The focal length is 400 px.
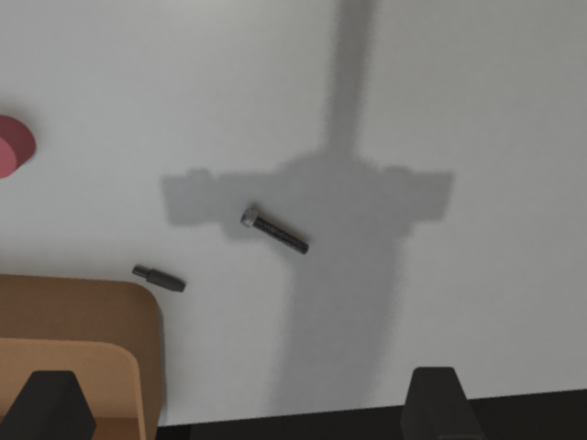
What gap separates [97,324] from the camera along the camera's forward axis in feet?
0.829

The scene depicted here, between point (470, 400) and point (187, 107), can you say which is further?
point (470, 400)

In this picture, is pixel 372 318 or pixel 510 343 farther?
pixel 510 343

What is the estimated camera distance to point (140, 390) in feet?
0.887

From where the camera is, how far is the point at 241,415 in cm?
38.7

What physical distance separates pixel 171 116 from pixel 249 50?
5.7cm

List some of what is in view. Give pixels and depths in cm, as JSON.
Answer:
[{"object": "bin", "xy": [94, 367], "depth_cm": 33.1}, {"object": "plug", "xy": [160, 280], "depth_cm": 28.0}, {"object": "bolt", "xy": [272, 231], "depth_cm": 26.3}]

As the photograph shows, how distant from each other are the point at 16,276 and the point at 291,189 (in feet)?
0.656

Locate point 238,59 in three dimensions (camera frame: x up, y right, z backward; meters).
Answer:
(0.085, -0.029, -0.213)

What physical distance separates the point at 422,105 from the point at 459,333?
0.682ft

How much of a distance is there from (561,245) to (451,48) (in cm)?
17.8

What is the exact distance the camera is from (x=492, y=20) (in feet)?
0.691

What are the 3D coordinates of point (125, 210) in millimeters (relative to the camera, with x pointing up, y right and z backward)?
(6, -108, -257)

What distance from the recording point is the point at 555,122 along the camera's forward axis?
0.801 feet

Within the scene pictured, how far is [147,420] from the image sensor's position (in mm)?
301

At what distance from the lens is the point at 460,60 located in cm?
22.1

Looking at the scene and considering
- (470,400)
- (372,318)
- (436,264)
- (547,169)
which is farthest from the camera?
(470,400)

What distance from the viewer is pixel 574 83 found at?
23.2cm
